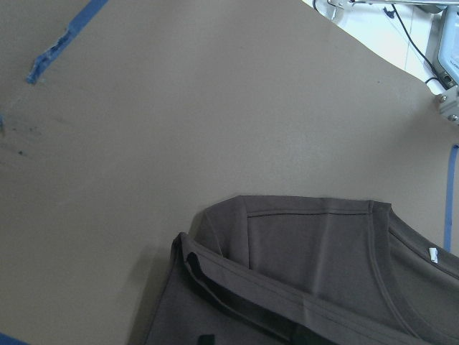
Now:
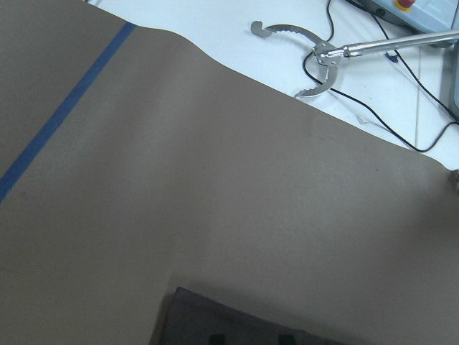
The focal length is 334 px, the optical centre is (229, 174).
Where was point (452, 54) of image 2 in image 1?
[439, 21]
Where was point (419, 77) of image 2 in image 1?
[410, 34]
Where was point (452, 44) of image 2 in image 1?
[441, 11]
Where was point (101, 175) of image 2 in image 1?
[155, 35]
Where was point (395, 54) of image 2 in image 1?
[392, 9]
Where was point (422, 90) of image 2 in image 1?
[411, 46]
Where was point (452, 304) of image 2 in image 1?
[428, 190]
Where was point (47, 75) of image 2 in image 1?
out of view
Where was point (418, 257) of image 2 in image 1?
[405, 152]
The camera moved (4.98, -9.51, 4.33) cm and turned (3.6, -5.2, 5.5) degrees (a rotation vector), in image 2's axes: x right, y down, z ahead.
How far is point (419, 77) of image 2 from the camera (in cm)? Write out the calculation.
Match in image 1: (410, 34)
Lens distortion: small
Corrected for the turn = (410, 34) rotated by (-3.6, 5.2, -5.5) degrees = (432, 33)
Disparity in y = 33 - 77 = -44 px
Pixels from centre = 33 - 174 = -141 px
Depth = (focal length × move down - pixels from centre × move ahead) / disparity = (334 × (-9.51) - (-141) × 4.33) / (-44) = (-3176.34 - (-610.53)) / (-44) = -2565.81 / (-44) = 58.3 cm
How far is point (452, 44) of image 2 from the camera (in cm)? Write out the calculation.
Match in image 1: (441, 11)
Lens distortion: small
Corrected for the turn = (441, 11) rotated by (-3.6, 5.2, -5.5) degrees = (462, 6)
Disparity in y = 6 - 44 = -38 px
Pixels from centre = 6 - 174 = -168 px
Depth = (focal length × move down - pixels from centre × move ahead) / disparity = (334 × (-9.51) - (-168) × 4.33) / (-38) = (-3176.34 - (-727.44)) / (-38) = -2448.9 / (-38) = 64.4 cm
